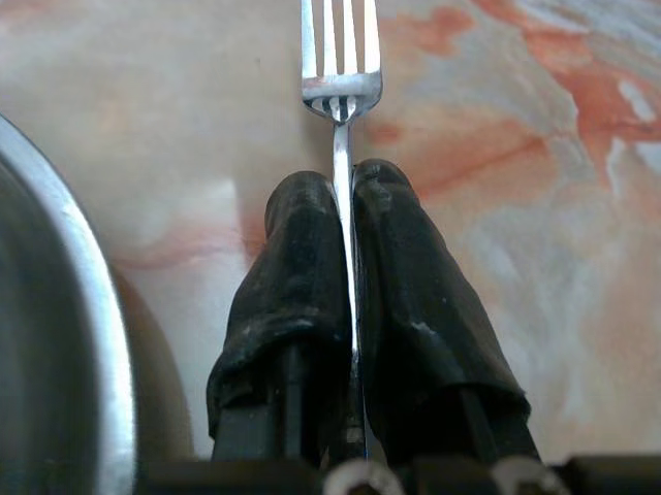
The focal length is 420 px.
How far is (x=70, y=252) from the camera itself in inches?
2.84

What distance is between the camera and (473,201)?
0.408ft

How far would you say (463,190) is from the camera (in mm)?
126

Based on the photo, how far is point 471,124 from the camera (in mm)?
143

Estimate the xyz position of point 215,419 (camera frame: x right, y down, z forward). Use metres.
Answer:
(-0.017, 0.026, 0.062)

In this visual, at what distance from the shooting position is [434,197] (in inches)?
4.78

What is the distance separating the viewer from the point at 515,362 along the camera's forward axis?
0.10 m

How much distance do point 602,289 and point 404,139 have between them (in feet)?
0.23

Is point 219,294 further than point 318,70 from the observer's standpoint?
No

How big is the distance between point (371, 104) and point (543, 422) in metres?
0.10

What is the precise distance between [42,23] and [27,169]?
0.289 feet

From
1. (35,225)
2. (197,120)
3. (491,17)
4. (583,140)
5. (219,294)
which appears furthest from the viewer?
(491,17)

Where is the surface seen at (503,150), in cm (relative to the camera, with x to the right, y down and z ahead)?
(5.9, -3.1, 13.9)

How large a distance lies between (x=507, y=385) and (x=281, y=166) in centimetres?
8.1

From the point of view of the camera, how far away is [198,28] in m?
0.14

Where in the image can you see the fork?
[342,87]

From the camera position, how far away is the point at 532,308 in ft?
0.36

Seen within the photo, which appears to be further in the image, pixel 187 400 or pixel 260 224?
pixel 260 224
